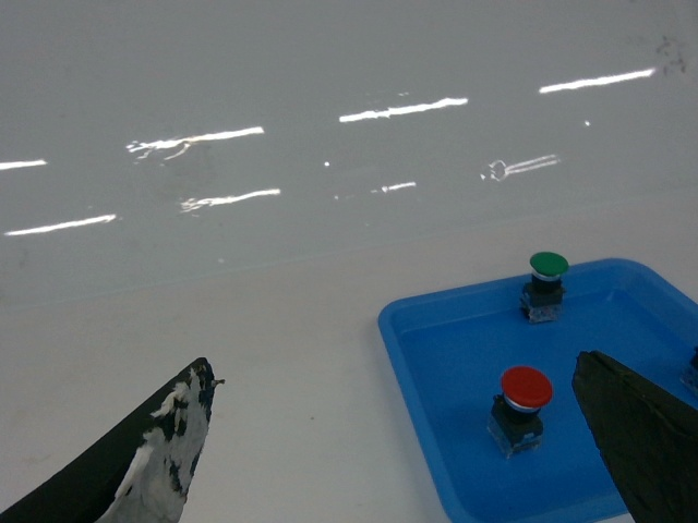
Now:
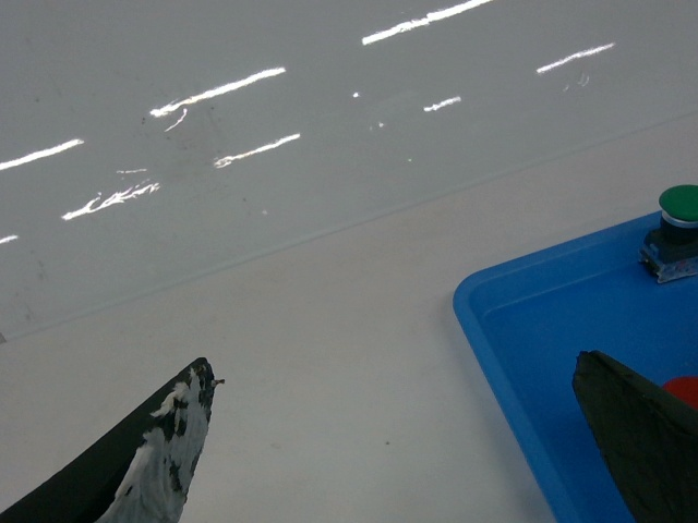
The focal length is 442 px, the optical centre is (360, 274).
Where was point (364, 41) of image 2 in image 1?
[339, 120]
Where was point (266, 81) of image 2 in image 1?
[257, 136]
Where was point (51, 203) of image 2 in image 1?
[51, 202]
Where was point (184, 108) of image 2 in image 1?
[186, 144]
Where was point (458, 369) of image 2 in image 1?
[376, 370]
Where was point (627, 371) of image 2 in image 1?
on the gripper
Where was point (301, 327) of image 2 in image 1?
[254, 331]
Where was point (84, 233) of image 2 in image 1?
[73, 232]
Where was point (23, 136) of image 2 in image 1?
[42, 143]
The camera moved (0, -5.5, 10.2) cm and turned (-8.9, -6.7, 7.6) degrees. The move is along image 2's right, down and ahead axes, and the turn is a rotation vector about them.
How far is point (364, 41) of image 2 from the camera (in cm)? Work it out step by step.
Match in image 1: (339, 120)
Lens distortion: small
With the camera's turn undone = (339, 120) rotated by (8.9, 6.7, -7.6) degrees = (365, 39)
Shift in y = 39 − 41 = -2 px, too small to triangulate
Depth ≈ 46.6 cm
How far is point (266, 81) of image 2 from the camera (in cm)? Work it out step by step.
Match in image 1: (257, 136)
Lens distortion: small
With the camera's turn undone = (257, 136) rotated by (8.9, 6.7, -7.6) degrees = (283, 73)
Shift in x = 283 − 266 = 17 px
Pixels from centre = 283 − 360 = -77 px
Depth = (focal length × move right − pixels from centre × move ahead) ÷ shift = (442 × 0 − (-77) × 10.2) ÷ 17 = (0 − (-785.4)) ÷ 17 = 785.4 ÷ 17 = 46.2 cm
